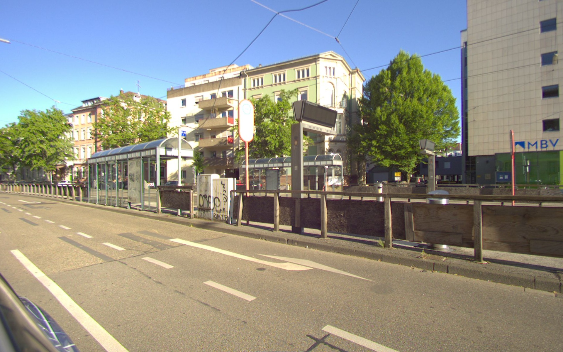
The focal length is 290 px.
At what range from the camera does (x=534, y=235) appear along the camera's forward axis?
13.7ft

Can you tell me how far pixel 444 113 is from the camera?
31.2 meters

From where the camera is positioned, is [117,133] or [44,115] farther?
[44,115]

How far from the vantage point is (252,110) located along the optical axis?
28.1ft

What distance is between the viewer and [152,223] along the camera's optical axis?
9750 millimetres

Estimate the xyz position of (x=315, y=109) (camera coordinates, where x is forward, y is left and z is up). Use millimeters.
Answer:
(7461, -989, 1623)

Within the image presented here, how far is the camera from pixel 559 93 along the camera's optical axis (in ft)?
94.4

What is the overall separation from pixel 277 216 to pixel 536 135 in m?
35.2

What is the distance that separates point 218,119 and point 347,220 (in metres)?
37.1

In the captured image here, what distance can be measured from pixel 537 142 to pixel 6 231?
40799mm

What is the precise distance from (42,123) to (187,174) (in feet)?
102

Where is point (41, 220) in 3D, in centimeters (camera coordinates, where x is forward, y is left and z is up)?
(1113, 896, -167)

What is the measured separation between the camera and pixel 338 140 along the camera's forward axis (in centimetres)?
3483

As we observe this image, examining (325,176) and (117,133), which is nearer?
(325,176)

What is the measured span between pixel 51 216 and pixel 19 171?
265ft

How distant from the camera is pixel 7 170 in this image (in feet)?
248

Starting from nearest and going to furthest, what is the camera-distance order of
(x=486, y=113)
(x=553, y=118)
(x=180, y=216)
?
(x=180, y=216)
(x=553, y=118)
(x=486, y=113)

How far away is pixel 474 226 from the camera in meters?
4.66

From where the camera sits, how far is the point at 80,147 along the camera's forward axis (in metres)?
59.6

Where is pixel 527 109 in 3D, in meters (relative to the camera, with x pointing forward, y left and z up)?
(30.40, -26.00, 6.65)

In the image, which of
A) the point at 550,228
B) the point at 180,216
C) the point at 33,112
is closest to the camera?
the point at 550,228

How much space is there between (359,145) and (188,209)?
26.1 m

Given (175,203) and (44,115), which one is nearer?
(175,203)
